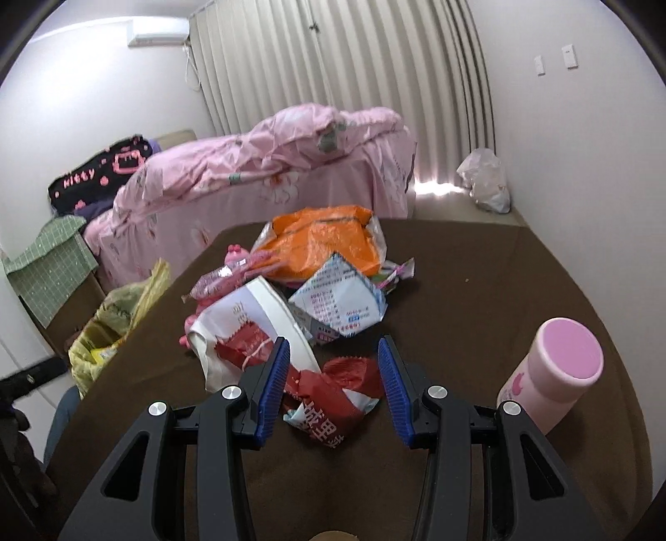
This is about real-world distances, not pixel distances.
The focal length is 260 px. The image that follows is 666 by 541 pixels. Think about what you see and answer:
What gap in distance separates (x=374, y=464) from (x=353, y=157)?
0.49 meters

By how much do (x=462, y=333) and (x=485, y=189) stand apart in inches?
64.20

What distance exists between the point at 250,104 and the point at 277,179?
7.475 ft

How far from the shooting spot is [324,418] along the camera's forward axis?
132 mm

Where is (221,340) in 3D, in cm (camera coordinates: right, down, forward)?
(-7.8, 4.2, 16.4)

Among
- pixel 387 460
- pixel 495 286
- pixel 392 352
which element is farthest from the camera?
pixel 495 286

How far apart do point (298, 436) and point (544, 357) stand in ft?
0.49

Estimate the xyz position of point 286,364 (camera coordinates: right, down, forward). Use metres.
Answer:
(-0.021, 0.037, 0.108)

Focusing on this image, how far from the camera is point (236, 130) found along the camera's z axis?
2.24 meters

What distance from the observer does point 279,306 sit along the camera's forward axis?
0.20 m

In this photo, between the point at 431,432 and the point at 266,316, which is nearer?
the point at 431,432

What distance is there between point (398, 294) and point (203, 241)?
2.065ft

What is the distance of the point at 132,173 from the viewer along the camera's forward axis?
144.1 centimetres

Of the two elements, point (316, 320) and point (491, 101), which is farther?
point (491, 101)

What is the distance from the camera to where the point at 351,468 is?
121mm

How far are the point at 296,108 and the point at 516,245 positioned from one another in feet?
1.56

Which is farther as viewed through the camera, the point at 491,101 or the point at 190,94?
the point at 190,94

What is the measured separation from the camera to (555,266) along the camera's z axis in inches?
9.84

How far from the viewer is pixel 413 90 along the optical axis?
5.236 feet

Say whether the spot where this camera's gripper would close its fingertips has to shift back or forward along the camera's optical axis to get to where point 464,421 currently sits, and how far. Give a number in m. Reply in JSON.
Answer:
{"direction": "back", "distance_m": 0.070}

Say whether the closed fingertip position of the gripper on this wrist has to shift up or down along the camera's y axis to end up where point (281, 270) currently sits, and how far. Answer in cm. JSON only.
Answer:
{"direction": "up", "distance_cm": 4.6}

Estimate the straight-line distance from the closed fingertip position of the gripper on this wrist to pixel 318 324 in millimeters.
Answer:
69

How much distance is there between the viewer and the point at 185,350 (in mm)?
210

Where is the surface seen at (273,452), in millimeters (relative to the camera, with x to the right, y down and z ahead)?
(-38, 109, 133)

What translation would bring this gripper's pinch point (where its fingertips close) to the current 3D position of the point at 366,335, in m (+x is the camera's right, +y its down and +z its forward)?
(0.027, 0.010, 0.082)

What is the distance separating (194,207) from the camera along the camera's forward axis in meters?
0.62

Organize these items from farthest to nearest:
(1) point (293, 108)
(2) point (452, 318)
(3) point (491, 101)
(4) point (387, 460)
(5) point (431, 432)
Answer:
1. (3) point (491, 101)
2. (1) point (293, 108)
3. (2) point (452, 318)
4. (4) point (387, 460)
5. (5) point (431, 432)
